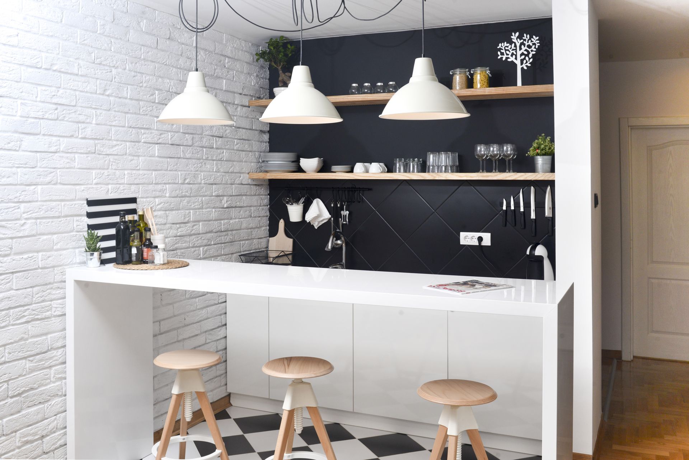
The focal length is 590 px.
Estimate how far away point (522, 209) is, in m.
3.781
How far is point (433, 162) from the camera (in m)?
3.793
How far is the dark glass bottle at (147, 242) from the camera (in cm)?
297.9
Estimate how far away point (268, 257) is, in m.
4.254
